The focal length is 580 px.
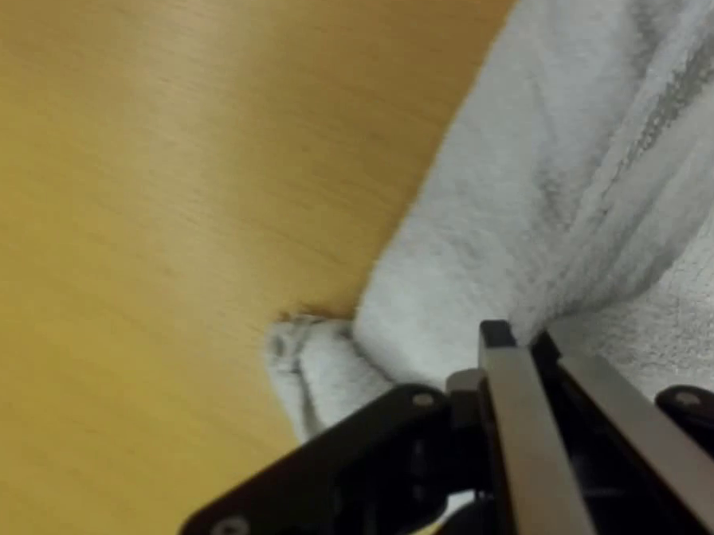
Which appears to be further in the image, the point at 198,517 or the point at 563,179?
the point at 563,179

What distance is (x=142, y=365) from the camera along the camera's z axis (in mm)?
357

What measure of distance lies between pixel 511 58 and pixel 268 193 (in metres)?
0.13

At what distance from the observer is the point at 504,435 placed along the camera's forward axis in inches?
3.84

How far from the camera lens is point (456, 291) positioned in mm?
254

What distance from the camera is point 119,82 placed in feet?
1.04

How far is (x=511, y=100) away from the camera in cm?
23.2

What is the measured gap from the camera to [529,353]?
141 mm

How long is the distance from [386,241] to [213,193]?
0.10 meters

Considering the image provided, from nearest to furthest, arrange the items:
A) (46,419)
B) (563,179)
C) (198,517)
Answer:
(198,517), (563,179), (46,419)

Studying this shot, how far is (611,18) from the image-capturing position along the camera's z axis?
200 mm

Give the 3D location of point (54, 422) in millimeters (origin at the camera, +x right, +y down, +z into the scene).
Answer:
(-195, 101, 396)

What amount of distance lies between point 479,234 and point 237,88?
0.454 feet

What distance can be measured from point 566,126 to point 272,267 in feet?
0.53

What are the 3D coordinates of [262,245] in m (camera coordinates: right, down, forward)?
(-0.048, -0.011, 0.305)

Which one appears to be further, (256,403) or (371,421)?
(256,403)

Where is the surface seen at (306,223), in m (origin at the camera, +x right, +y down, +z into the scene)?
(-0.025, -0.022, 0.293)

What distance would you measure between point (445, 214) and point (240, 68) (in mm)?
123

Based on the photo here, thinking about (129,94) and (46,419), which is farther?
(46,419)

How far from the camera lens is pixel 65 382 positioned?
38.4 centimetres

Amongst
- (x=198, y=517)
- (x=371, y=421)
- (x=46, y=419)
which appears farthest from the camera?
(x=46, y=419)

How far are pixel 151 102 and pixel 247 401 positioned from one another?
0.548 feet

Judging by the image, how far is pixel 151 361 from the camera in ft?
1.16
